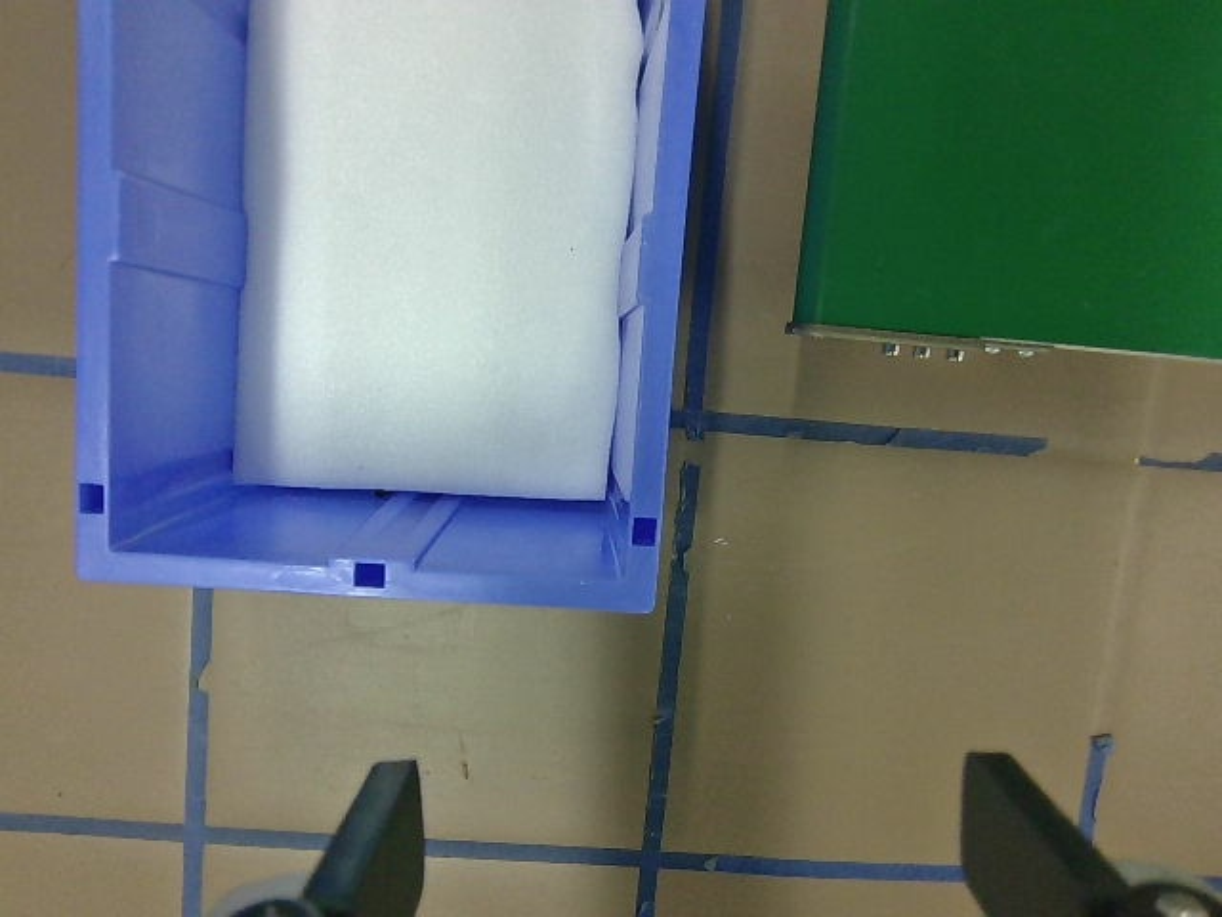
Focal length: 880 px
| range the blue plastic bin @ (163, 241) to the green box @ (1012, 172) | 33.6 centimeters |
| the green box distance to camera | 36.6 centimeters |
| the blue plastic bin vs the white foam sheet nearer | the blue plastic bin |
